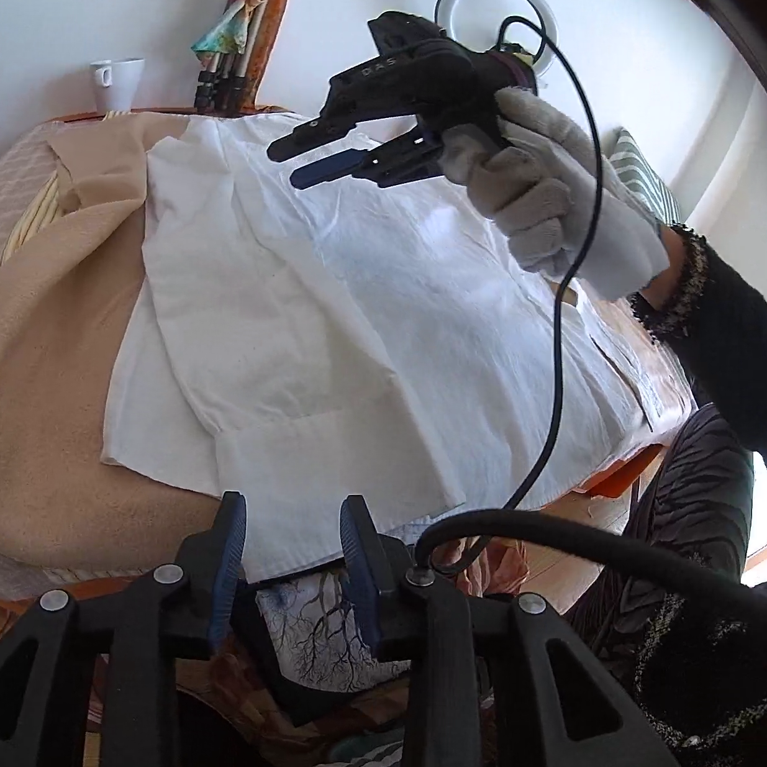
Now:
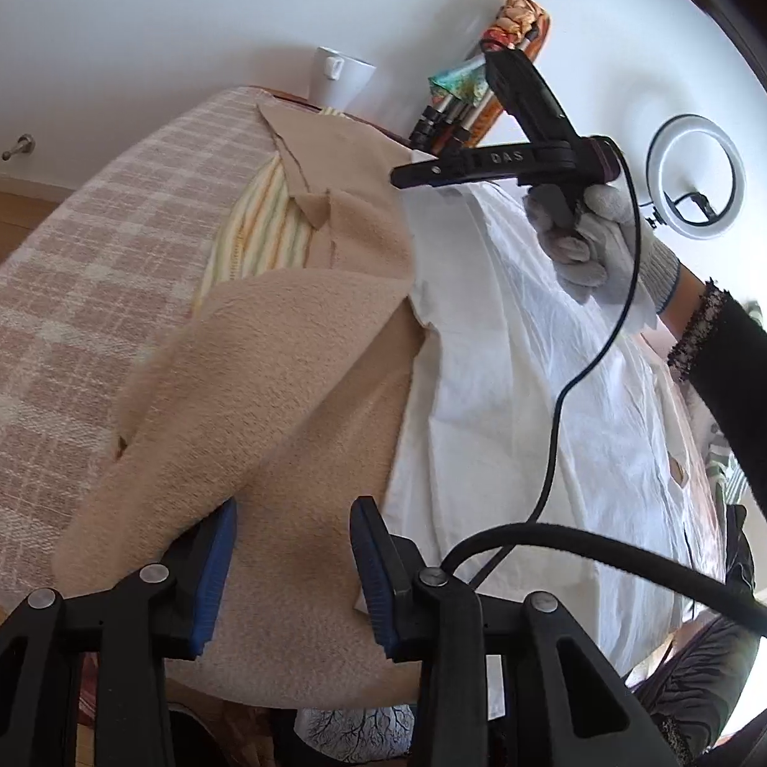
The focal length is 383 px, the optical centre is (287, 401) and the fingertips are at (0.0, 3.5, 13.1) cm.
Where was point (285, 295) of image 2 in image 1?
[19, 257]
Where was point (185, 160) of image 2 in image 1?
out of view
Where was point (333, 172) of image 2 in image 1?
[99, 164]
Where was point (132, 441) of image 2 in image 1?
out of view
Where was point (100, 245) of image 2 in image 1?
out of view
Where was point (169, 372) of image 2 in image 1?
out of view
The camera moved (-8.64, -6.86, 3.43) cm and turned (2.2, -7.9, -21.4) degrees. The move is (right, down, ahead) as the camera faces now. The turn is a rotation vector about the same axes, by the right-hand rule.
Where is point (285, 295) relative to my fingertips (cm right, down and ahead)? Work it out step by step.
In image 1: (19, 257)
Lens distortion: too large to triangulate
Depth by eye ≈ 13.2 cm
Right of the camera = (x - centre x) × depth / focal length = (285 - 287) × 13.2 / 383 = -0.1 cm
Down from the camera = (y - centre y) × depth / focal length = (295 - 401) × 13.2 / 383 = -3.7 cm
Offset = (right, down, depth) - fingertips = (-0.1, -3.7, 13.2) - (0.0, 3.5, 13.1) = (-0.1, -7.2, 0.1) cm
If I closed now, would that point be between the fingertips? no
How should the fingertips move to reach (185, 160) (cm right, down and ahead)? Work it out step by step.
In image 1: out of view, so can't triangulate
Depth by eye ≈ 23.9 cm
Right of the camera ≈ -7.6 cm
Down from the camera ≈ -18.1 cm
Offset = (right, down, depth) - fingertips = (-7.6, -18.1, 23.9) - (0.0, 3.5, 13.1) = (-7.6, -21.6, 10.8) cm
If I closed now, would that point be between the fingertips? no
